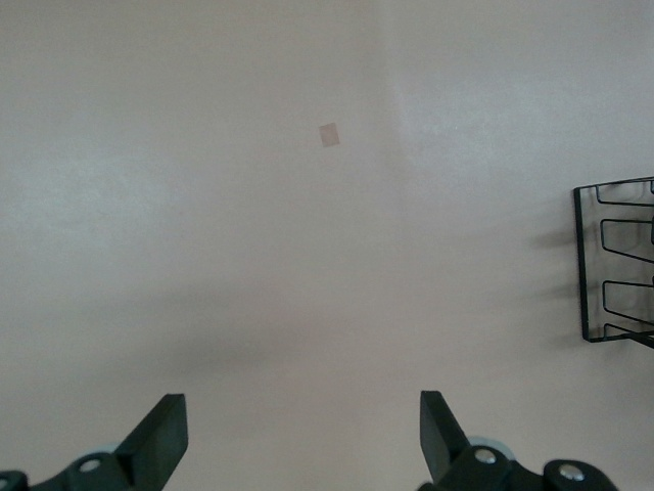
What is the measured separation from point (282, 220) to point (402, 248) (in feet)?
0.57

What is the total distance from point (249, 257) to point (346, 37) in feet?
1.09

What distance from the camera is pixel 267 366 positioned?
58.4 centimetres

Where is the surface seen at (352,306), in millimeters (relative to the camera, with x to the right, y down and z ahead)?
(32, 82, 575)

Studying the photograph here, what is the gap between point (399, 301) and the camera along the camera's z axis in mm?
574

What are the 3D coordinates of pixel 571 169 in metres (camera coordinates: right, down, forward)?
(0.341, -0.114, 0.554)

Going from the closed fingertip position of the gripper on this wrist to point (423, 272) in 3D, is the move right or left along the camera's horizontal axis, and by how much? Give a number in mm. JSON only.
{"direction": "right", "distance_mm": 145}

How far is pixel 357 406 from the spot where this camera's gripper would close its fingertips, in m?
0.46

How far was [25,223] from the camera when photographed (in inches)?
22.13

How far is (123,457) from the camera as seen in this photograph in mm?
113

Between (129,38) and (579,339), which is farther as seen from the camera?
(579,339)

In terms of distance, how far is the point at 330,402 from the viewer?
590 mm

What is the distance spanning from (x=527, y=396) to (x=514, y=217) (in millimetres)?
269

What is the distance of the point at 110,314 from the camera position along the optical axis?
576mm

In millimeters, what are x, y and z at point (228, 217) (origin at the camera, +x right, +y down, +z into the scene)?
(-144, -46, 561)

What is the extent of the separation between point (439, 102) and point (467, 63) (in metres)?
0.06

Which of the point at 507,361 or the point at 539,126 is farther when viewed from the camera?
the point at 507,361

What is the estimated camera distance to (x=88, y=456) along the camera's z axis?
10.6cm

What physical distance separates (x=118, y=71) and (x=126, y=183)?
0.502 feet

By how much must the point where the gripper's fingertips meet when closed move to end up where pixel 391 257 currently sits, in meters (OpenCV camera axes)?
(0.098, -0.052, 0.403)

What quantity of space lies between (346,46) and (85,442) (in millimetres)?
695

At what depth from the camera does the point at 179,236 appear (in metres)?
0.56

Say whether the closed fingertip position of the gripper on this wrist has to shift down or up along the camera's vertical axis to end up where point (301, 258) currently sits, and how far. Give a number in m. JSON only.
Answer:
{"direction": "up", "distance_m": 0.050}

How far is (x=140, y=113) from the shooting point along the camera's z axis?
1.790 feet
